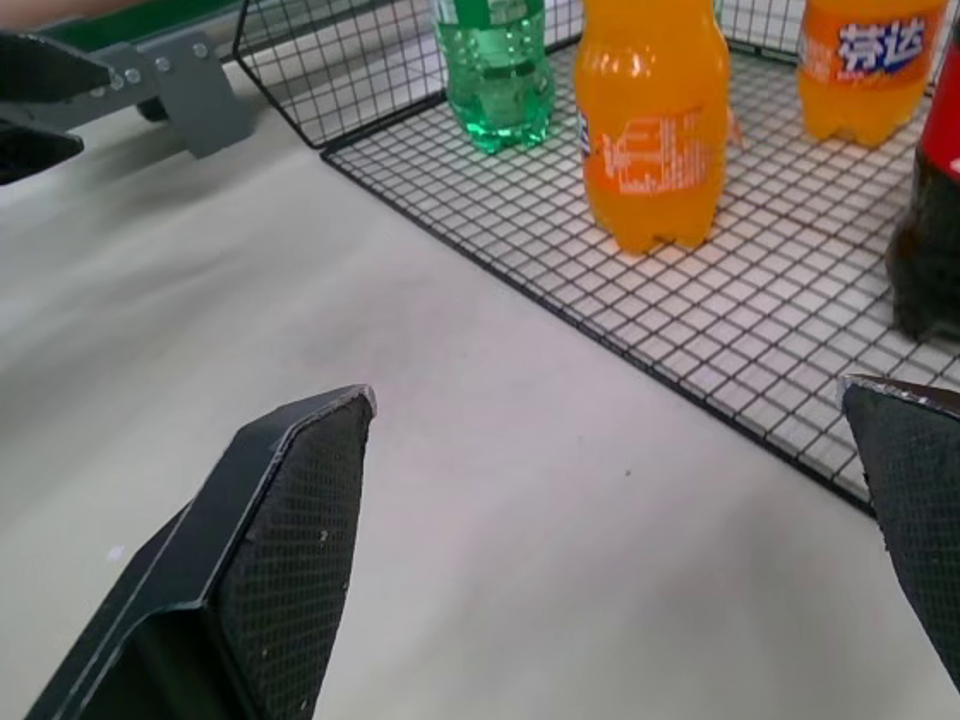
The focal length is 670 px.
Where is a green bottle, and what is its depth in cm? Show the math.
Location: (489, 11)
Edge pixels: (445, 62), (544, 52)
Span in the image = √((544 − 445)² + (62 − 52)²) = 100 px
Actual span ≈ 5.4 cm
Distance from the camera = focal length × actual span / span in the image = 670 × 5.4 / 100 = 36.2 cm
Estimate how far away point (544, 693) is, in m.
0.176
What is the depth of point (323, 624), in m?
0.077
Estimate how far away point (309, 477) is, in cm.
7.7
